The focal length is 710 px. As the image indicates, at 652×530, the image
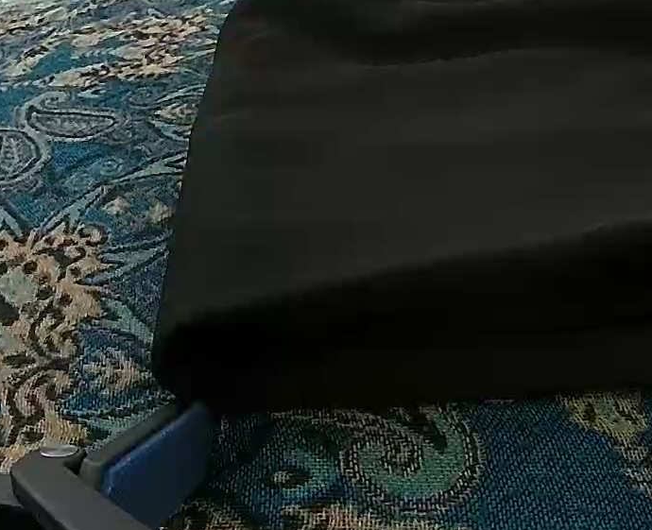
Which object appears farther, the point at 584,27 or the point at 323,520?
the point at 584,27

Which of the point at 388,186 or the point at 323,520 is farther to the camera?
the point at 388,186

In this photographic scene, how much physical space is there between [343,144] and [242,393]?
9.3 cm

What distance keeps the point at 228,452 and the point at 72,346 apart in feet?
0.194

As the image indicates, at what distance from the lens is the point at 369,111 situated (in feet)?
0.773

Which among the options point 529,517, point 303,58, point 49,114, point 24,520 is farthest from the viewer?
point 49,114

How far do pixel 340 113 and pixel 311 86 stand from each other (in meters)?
0.025

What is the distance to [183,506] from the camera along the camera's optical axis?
0.139m

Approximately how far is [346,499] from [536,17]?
0.737ft

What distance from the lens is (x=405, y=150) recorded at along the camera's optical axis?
8.42 inches

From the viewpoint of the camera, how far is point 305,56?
0.894 feet

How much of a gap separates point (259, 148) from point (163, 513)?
123mm

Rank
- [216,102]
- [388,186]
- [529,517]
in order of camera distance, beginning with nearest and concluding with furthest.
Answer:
1. [529,517]
2. [388,186]
3. [216,102]

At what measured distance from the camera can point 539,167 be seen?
0.199 m

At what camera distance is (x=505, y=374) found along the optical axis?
0.505ft

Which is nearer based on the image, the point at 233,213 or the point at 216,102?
the point at 233,213

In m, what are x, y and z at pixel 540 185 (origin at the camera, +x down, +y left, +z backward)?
(-0.022, -0.060, -0.191)

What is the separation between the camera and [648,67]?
25.4 centimetres

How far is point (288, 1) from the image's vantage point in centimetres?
29.8

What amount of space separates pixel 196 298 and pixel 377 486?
0.184ft

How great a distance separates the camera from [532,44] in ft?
0.905

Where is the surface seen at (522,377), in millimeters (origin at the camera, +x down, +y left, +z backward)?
(26, -44, -153)

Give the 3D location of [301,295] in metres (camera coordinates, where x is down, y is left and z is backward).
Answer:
(0.006, 0.005, -0.150)
